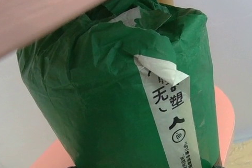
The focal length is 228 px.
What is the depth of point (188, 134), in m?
0.106
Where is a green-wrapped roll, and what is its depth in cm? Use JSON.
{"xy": [116, 104], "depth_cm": 8.7}
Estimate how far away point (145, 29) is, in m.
0.080
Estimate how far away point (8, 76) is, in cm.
31.9
